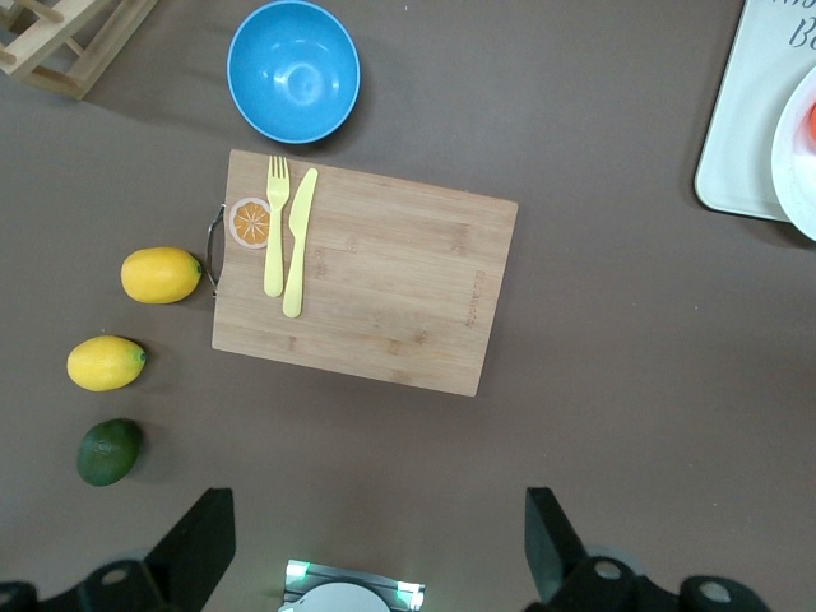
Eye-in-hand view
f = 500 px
> How broad is the orange at (247, 222)? Tell me briefly.
The orange at (247, 222): about 4.8 cm.
> What is the depth value of the orange at (247, 222)? Tell me briefly.
Looks like 56.4 cm.
> The cutting board at (406, 255) to the orange at (247, 222), how far? Tell me briefly.
Estimated: 18.5 cm.
